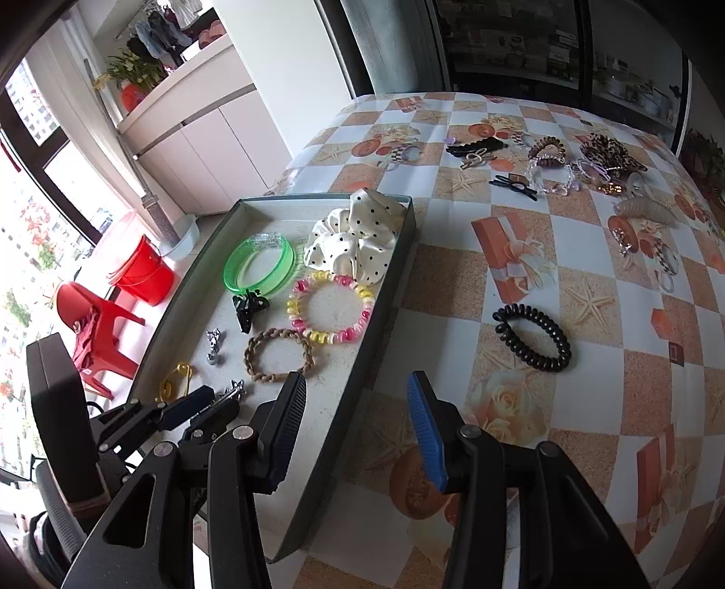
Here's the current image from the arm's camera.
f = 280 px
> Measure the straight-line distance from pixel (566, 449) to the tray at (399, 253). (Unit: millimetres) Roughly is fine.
190 millimetres
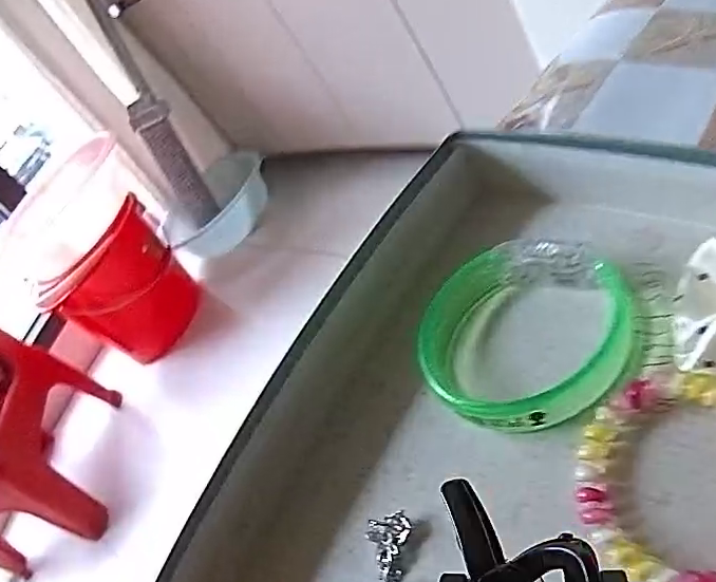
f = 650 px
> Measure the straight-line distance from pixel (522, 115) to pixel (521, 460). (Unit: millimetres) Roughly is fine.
201 millimetres
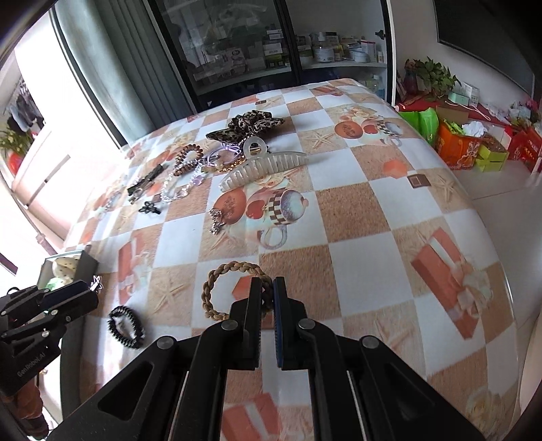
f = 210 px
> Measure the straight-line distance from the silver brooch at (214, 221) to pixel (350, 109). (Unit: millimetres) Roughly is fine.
293 millimetres
